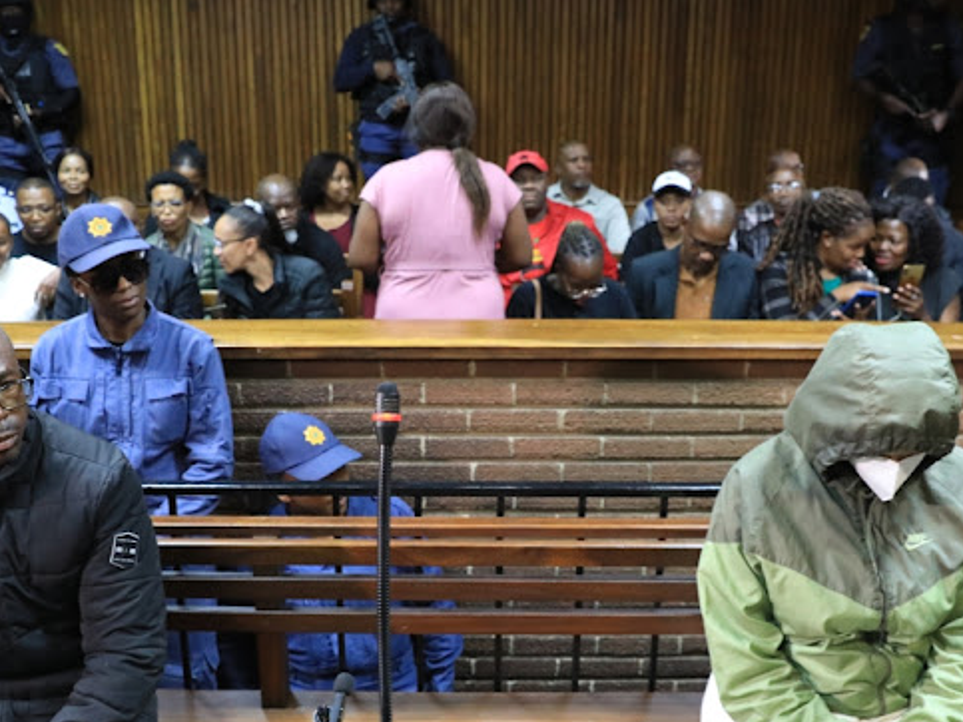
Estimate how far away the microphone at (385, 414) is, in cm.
108.6
